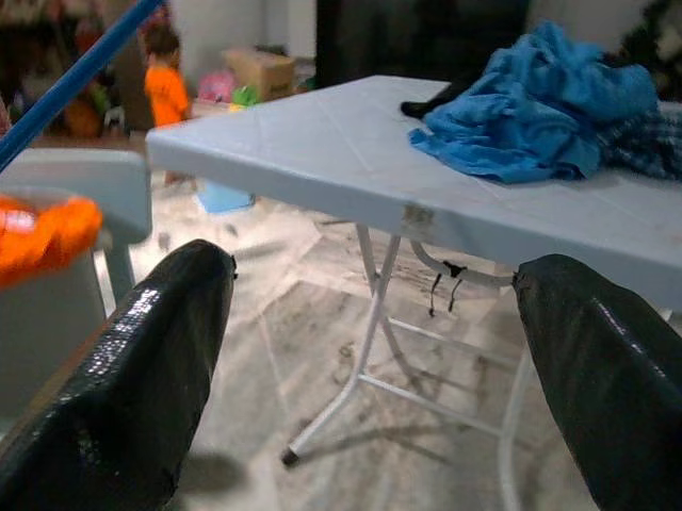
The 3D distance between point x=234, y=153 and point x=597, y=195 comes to 39.4 cm.
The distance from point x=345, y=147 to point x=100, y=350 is 50.5 cm.
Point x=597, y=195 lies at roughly 43.9 cm from the camera.
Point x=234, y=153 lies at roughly 50.8 cm from the camera.
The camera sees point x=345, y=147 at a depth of 54.2 cm.
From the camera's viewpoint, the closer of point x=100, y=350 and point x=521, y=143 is point x=100, y=350.
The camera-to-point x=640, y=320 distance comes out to 6.7 cm.
